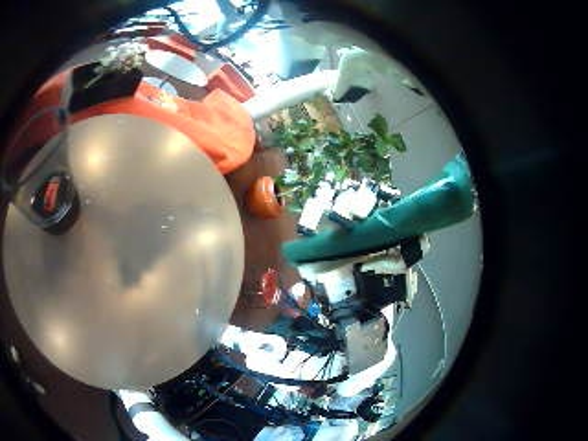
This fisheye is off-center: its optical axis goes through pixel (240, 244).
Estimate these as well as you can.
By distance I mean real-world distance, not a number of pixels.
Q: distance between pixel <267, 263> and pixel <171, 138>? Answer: 230.5 centimetres
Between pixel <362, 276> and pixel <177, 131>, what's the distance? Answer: 68.9 centimetres
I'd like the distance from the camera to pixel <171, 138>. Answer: 40.6 centimetres
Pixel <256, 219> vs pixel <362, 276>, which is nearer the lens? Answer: pixel <362, 276>
